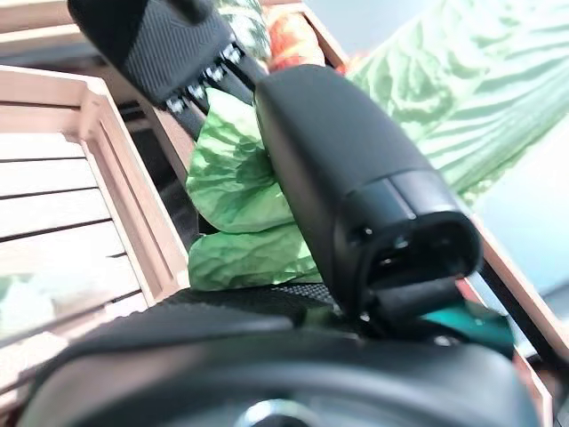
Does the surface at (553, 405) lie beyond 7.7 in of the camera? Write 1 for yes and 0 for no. 1
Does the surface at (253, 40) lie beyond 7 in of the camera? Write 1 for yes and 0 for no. 1
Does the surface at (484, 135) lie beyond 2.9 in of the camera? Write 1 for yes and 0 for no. 1
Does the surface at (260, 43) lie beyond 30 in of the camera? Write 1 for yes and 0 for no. 0
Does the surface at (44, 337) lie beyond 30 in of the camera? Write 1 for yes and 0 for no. 0
